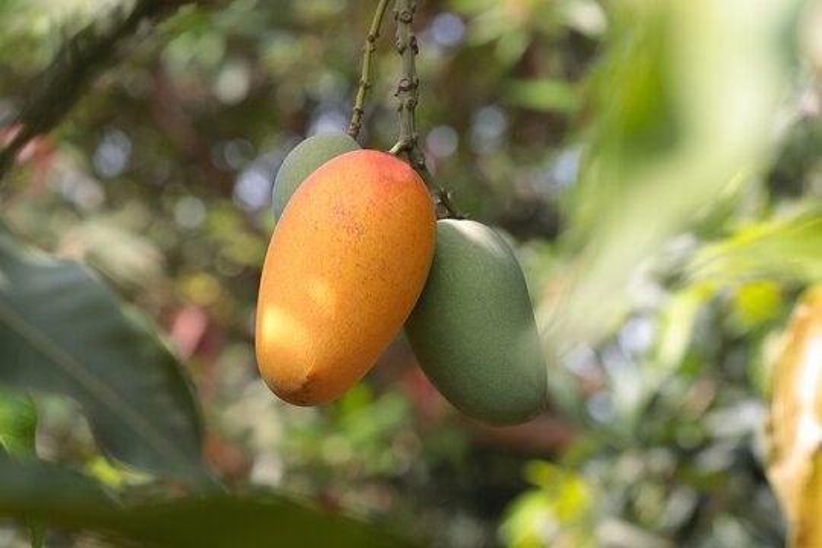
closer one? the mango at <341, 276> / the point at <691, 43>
the point at <691, 43>
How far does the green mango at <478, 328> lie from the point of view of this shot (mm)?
707 mm
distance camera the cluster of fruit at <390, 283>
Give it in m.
0.66 m
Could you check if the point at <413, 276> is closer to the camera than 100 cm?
yes
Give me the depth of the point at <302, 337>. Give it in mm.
653 mm
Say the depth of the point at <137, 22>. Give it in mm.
661 mm
